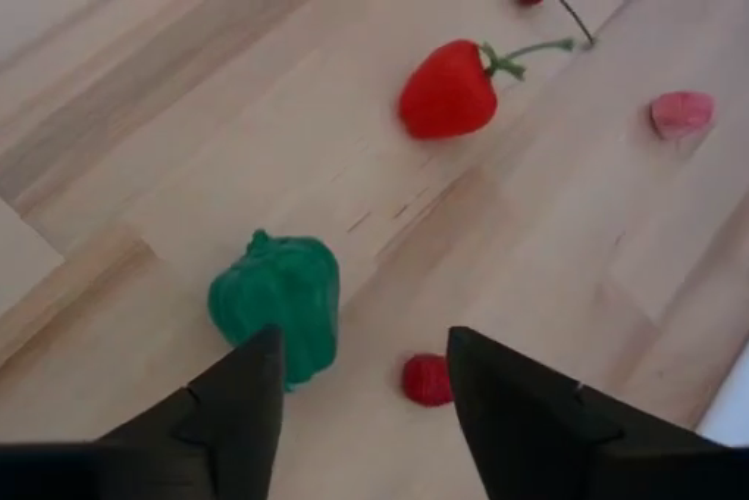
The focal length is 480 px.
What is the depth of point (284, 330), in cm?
16.7
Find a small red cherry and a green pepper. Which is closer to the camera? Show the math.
Small red cherry: pixel (428, 378), depth ≈ 20.7 cm
Green pepper: pixel (278, 300), depth ≈ 16.4 cm
Comparison: 16.4 < 20.7
Answer: green pepper
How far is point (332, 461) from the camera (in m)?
0.203
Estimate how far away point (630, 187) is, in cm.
26.4
